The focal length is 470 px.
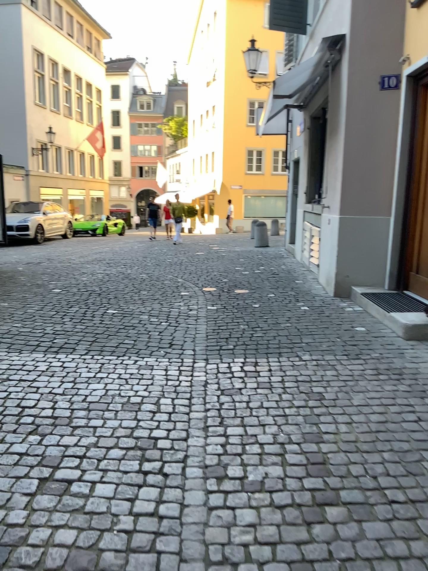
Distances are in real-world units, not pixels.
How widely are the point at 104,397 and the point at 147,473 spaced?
0.89m

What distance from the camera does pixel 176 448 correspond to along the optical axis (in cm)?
242

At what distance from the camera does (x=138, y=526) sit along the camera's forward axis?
183 centimetres

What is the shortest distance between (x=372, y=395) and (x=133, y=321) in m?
2.53

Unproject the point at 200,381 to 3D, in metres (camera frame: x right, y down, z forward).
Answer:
(-0.09, 0.71, 3.31)

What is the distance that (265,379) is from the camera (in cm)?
332

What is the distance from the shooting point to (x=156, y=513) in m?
1.91

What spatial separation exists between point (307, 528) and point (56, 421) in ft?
4.86

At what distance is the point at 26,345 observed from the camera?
3895 millimetres

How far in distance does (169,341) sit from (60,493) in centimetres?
223

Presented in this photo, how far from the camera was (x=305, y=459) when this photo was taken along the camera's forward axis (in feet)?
7.49

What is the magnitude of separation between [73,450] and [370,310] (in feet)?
11.6

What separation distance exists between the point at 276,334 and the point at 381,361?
1035 mm

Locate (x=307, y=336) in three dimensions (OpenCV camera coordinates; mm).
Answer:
(847, 516, 4246)

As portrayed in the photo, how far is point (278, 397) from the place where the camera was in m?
3.02

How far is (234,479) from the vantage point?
7.04 ft

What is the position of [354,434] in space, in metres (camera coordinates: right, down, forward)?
(0.75, 0.82, 2.50)

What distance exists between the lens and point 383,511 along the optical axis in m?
1.90
